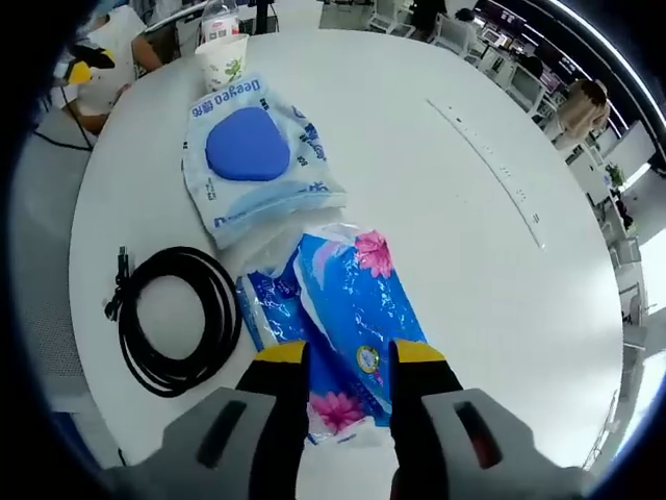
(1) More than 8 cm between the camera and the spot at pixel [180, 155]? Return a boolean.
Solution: True
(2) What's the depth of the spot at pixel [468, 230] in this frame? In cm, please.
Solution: 19.3 cm.
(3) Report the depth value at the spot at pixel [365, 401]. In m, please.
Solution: 0.112 m.
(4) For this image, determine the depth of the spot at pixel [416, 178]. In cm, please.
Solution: 20.5 cm.
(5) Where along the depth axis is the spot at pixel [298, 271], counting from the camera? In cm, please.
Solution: 12.0 cm.
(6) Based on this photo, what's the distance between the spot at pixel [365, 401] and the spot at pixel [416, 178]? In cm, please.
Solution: 19.7 cm.
